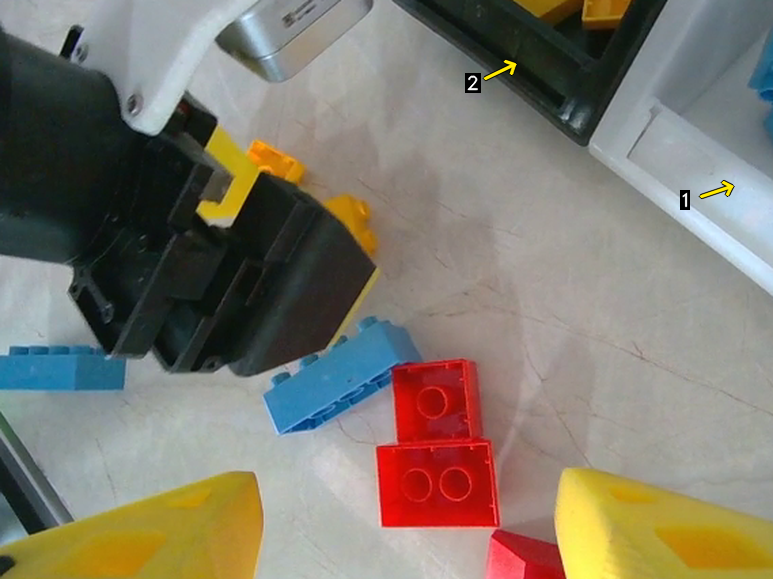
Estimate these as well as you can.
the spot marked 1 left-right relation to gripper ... right
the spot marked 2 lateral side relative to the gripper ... right
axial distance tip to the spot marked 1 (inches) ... 4
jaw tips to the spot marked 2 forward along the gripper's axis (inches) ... 6
